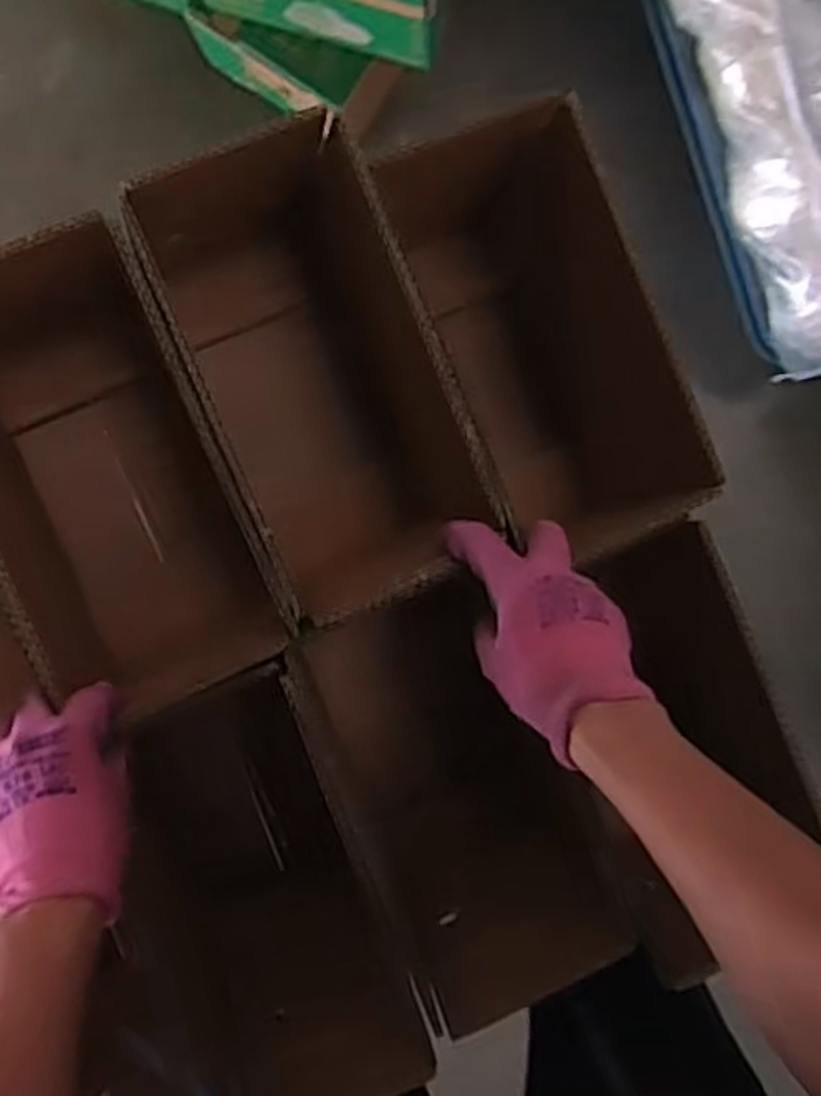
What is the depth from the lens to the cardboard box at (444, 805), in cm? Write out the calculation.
Edge pixels: (368, 611), (547, 994)
Real span parallel to the image plane ~ 31.5 cm
Apparent span = sqrt((547 - 368)**2 + (994 - 611)**2) = 423 px
Focal length ~ 970 px
Distance = focal length * real span / apparent span = 970 * 31.5 / 423 = 72.2 cm
